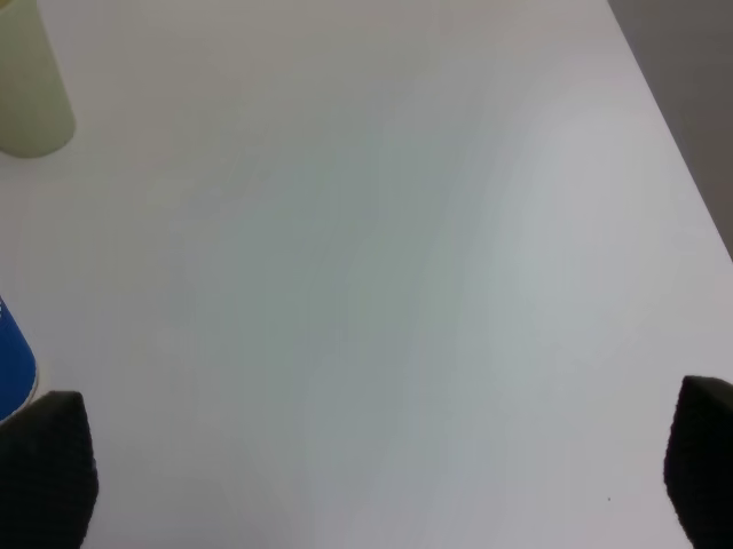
The range from the camera to the yellow-green cup at column 29, row 93 is 15.9 inches.
The distance between the lens and the point at column 204, row 95 is 19.3 inches.
Ranking the point at column 345, row 413 and the point at column 479, row 257 by depth, the farther comes out as the point at column 479, row 257.
The depth of the point at column 409, row 244 is 16.1 inches.
